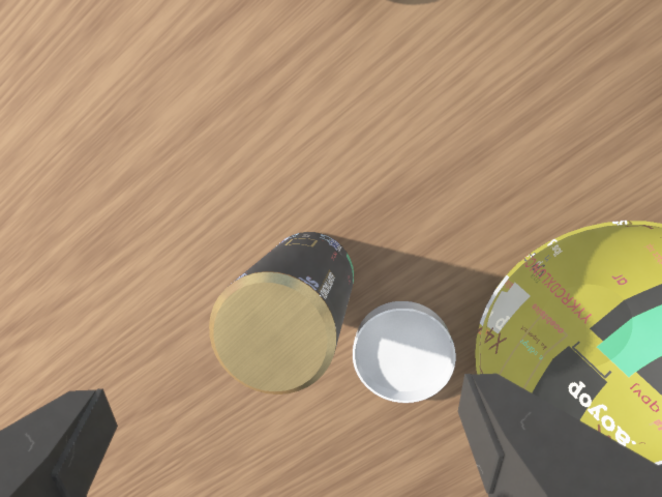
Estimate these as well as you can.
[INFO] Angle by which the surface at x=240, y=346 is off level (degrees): 0
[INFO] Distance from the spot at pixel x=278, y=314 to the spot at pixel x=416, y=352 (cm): 15.8
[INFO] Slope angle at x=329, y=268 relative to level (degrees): 90
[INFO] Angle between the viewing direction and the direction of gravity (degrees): 14
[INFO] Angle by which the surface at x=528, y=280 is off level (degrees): 37
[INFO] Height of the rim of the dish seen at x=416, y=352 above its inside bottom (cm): 1.3
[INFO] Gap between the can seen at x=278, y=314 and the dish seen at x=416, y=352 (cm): 2.0
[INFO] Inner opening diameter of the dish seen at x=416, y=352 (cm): 7.2
